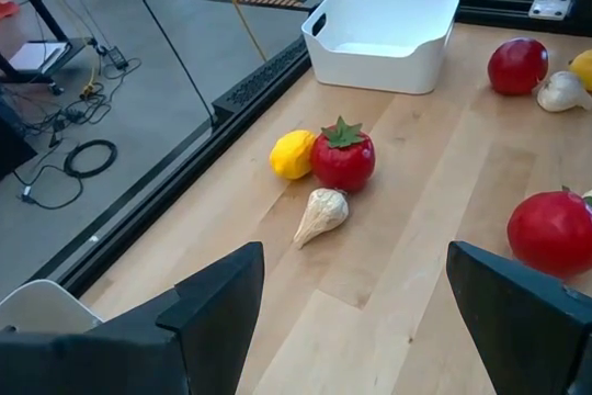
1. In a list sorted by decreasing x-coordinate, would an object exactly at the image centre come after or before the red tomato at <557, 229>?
After
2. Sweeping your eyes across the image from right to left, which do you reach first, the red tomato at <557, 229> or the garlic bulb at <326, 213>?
The red tomato
